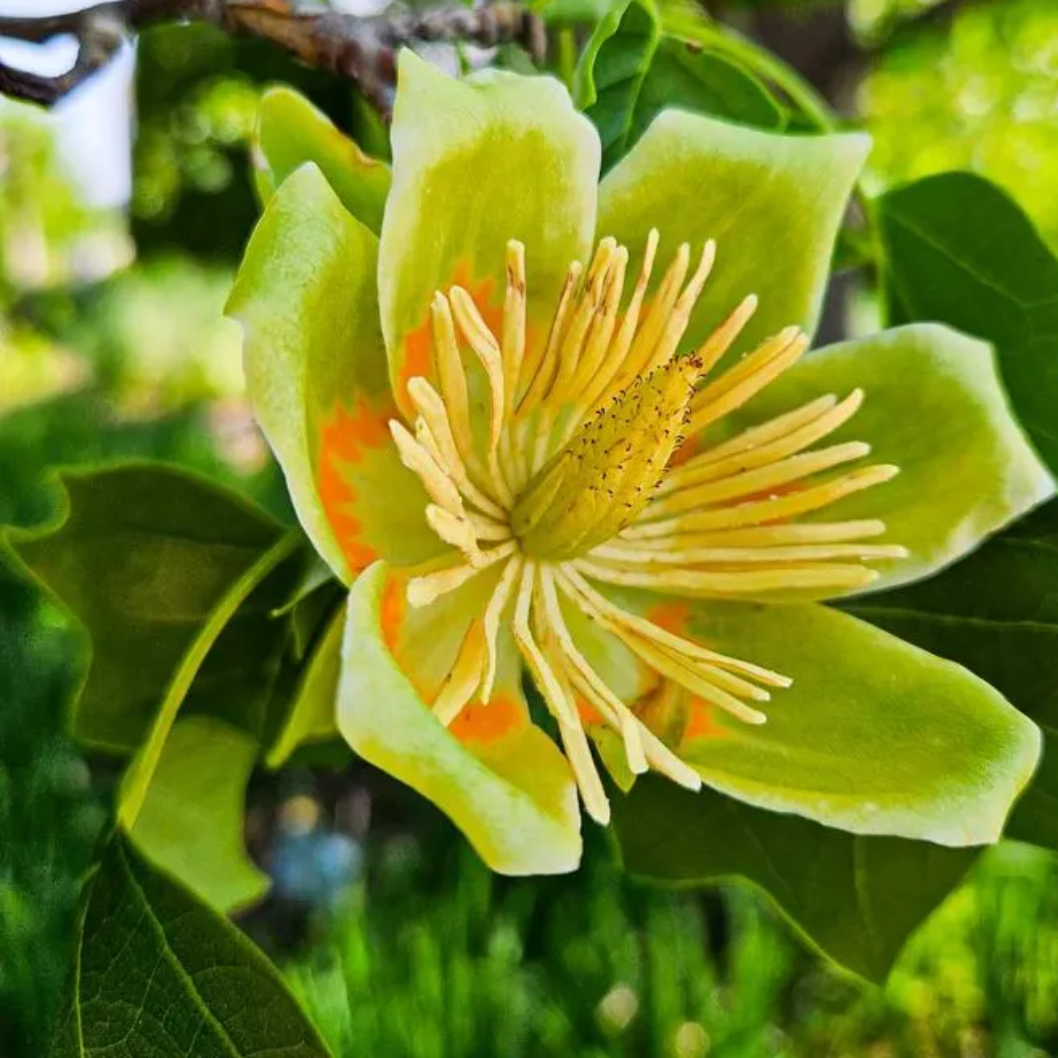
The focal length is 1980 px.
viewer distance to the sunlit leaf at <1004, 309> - 19.6 cm
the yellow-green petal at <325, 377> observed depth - 15.4 cm
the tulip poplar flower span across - 7.7 cm
